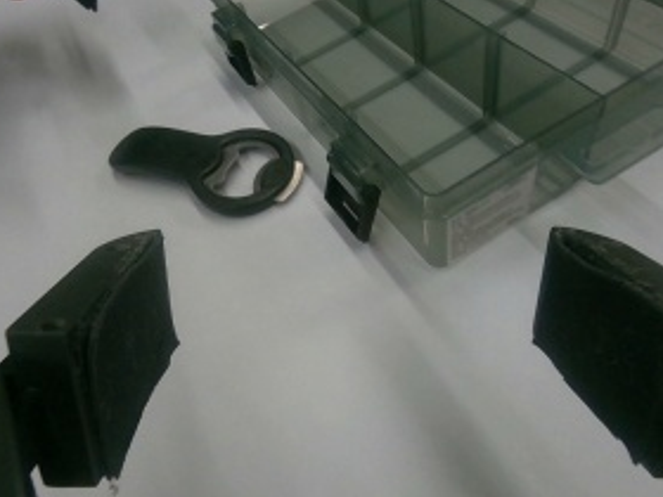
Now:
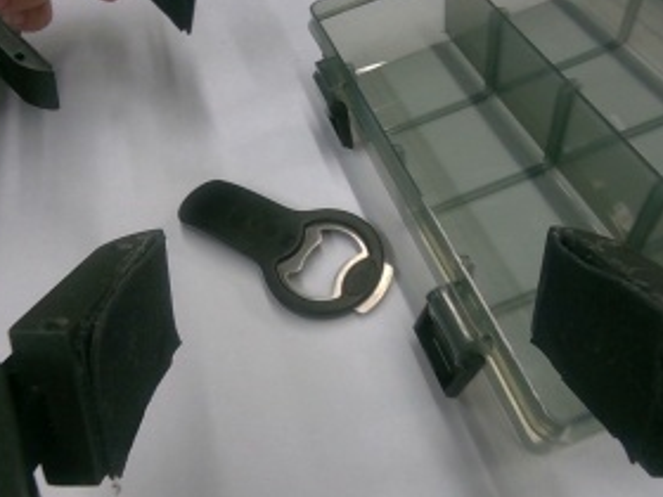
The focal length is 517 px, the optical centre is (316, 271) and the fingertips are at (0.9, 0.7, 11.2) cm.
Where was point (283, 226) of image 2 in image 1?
[203, 149]
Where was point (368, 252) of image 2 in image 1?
[279, 154]
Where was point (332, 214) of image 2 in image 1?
[244, 133]
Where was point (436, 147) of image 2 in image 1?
[327, 73]
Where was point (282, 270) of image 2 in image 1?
[208, 183]
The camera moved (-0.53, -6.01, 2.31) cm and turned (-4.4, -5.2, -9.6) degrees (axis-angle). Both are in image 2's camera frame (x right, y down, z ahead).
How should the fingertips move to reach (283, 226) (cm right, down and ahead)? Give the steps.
In image 1: (203, 149)
Lens distortion: small
Corrected for the turn = (203, 149) rotated by (4.4, 5.2, 9.6) degrees = (274, 95)
Parallax in y = 95 − 226 = -131 px
Pixels from centre = 95 − 271 = -176 px
Depth = (focal length × move down − pixels from centre × move ahead) / parallax = (517 × (-6.01) − (-176) × 2.31) / (-131) = (-3107.17 − (-406.56)) / (-131) = -2700.61 / (-131) = 20.6 cm
Right of the camera = (x − centre x) × depth / focal length = (283 − 316) × 20.6 / 517 = -1.3 cm
Down from the camera = (y − centre y) × depth / focal length = (226 − 271) × 20.6 / 517 = -1.8 cm
Offset = (right, down, depth) − fingertips = (-1.3, -1.8, 20.6) − (0.9, 0.7, 11.2) = (-2.2, -2.5, 9.4) cm
Between the fingers? no
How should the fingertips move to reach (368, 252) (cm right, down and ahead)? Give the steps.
In image 1: (279, 154)
Lens distortion: small
Corrected for the turn = (279, 154) rotated by (4.4, 5.2, 9.6) degrees = (349, 111)
Parallax in y = 111 − 252 = -141 px
Pixels from centre = 111 − 271 = -160 px
Depth = (focal length × move down − pixels from centre × move ahead) / parallax = (517 × (-6.01) − (-160) × 2.31) / (-141) = (-3107.17 − (-369.6)) / (-141) = -2737.57 / (-141) = 19.4 cm
Right of the camera = (x − centre x) × depth / focal length = (368 − 316) × 19.4 / 517 = 2.0 cm
Down from the camera = (y − centre y) × depth / focal length = (252 − 271) × 19.4 / 517 = -0.7 cm
Offset = (right, down, depth) − fingertips = (2.0, -0.7, 19.4) − (0.9, 0.7, 11.2) = (1.1, -1.4, 8.2) cm
Between the fingers? no
